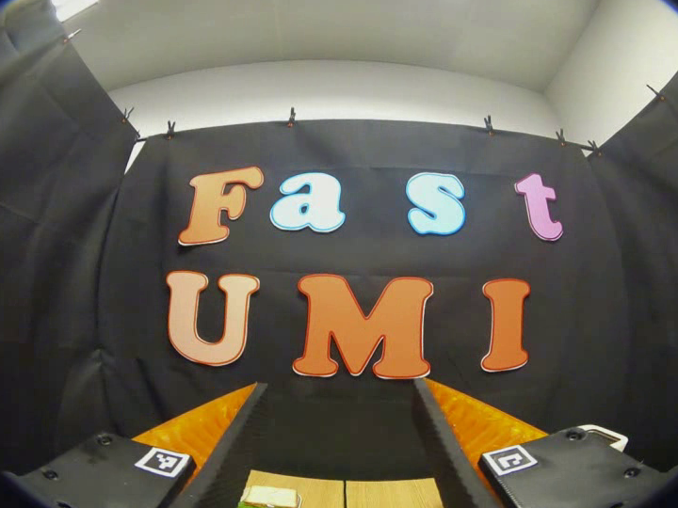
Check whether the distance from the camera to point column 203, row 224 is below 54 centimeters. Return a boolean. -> false
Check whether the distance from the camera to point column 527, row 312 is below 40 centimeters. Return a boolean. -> false
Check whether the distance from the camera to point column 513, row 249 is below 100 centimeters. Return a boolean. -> true
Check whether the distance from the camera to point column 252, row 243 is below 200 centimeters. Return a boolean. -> true
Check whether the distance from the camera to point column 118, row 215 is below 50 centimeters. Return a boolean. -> false
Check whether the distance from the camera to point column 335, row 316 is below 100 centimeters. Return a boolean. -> true
